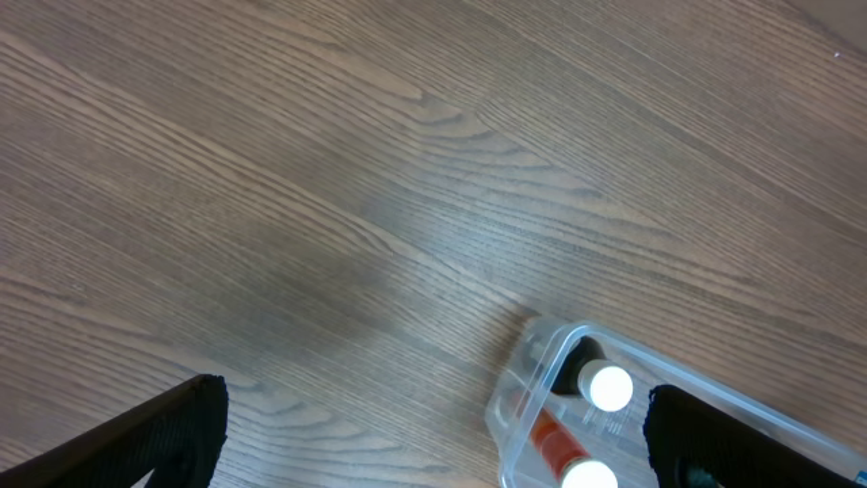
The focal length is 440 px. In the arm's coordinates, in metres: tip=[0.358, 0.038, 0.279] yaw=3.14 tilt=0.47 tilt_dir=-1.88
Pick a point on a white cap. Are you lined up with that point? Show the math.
White cap: at (603, 378)
Where the gripper would land: (383, 282)
Offset right in the image ≈ 0.138 m
Offset up in the image ≈ -0.054 m
Image right, in the arm's axes = (cos(yaw), sin(yaw)) = (cos(3.14), sin(3.14)) = (-1.000, 0.002)
Image up, in the arm's axes = (-sin(yaw), cos(yaw)) = (-0.002, -1.000)
Move = offset right × image right + offset up × image up = 0.138 × (-1.000, 0.002) + (-0.054) × (-0.002, -1.000) = (-0.138, 0.054) m
Target = tip + move = (0.358, 0.038) + (-0.138, 0.054) = (0.220, 0.092) m
Length of the move = √((-0.138)² + 0.054²) = 0.148 m
Lined up (within 0.02 m)? 0.148 ≥ 0.02, so no
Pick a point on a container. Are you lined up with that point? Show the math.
Container: at (606, 431)
Where the gripper would land: (383, 282)
Offset right in the image ≈ 0.207 m
Offset up in the image ≈ -0.142 m
Image right, in the arm's axes = (cos(yaw), sin(yaw)) = (cos(3.14), sin(3.14)) = (-1.000, 0.002)
Image up, in the arm's axes = (-sin(yaw), cos(yaw)) = (-0.002, -1.000)
Move = offset right × image right + offset up × image up = 0.207 × (-1.000, 0.002) + (-0.142) × (-0.002, -1.000) = (-0.207, 0.142) m
Target = tip + move = (0.358, 0.038) + (-0.207, 0.142) = (0.151, 0.180) m
Length of the move = √((-0.207)² + 0.142²) = 0.251 m
Lined up (within 0.02 m)? 0.251 ≥ 0.02, so no
